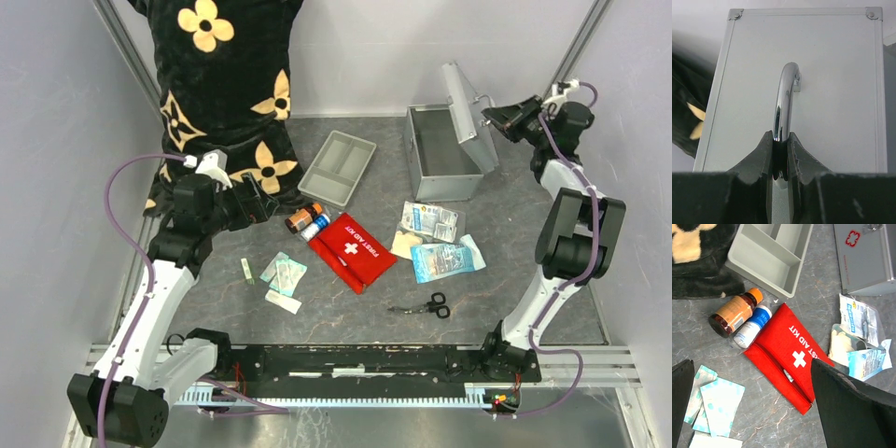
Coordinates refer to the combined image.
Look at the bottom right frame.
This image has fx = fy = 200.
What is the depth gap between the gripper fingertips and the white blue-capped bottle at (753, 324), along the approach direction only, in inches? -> 6.2 in
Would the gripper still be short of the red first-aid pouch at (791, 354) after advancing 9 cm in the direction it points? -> yes
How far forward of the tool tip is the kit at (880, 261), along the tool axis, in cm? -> 30.0 cm
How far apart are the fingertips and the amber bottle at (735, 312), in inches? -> 7.1 in
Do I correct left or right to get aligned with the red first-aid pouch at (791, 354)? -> right
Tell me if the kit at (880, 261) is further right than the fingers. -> yes
